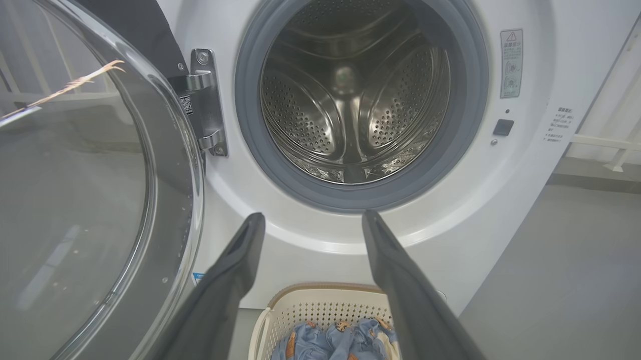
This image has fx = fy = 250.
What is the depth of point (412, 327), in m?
0.067
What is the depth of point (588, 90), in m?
0.282
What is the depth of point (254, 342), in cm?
35.4
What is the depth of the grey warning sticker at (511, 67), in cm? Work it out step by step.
Physical size ≈ 7.8 cm
Opposite edges: (511, 30), (511, 97)
Size in the image = 97 - 30 = 67 px
Depth = focal length * physical size / size in the image = 250 * 7.8 / 67 = 29.1 cm
